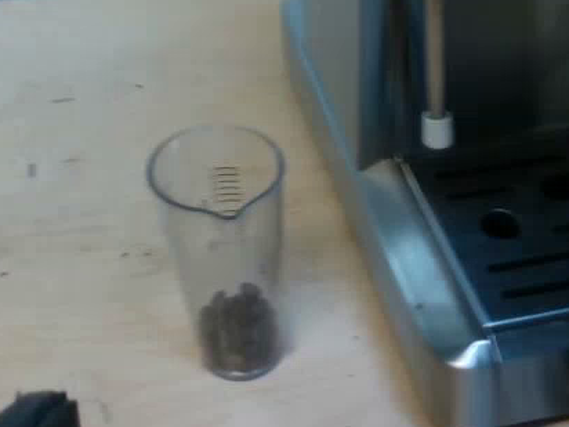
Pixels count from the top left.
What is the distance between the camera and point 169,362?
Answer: Approx. 15.3 in.
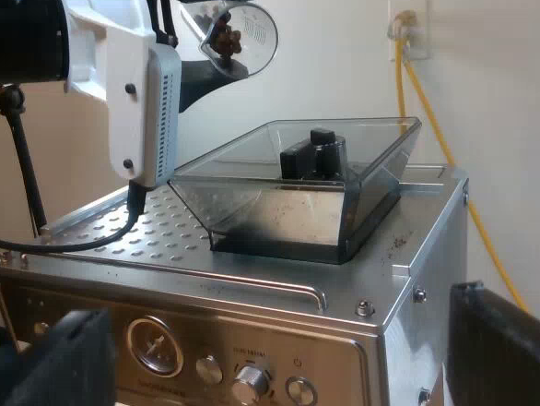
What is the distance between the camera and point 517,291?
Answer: Approx. 45.1 in.
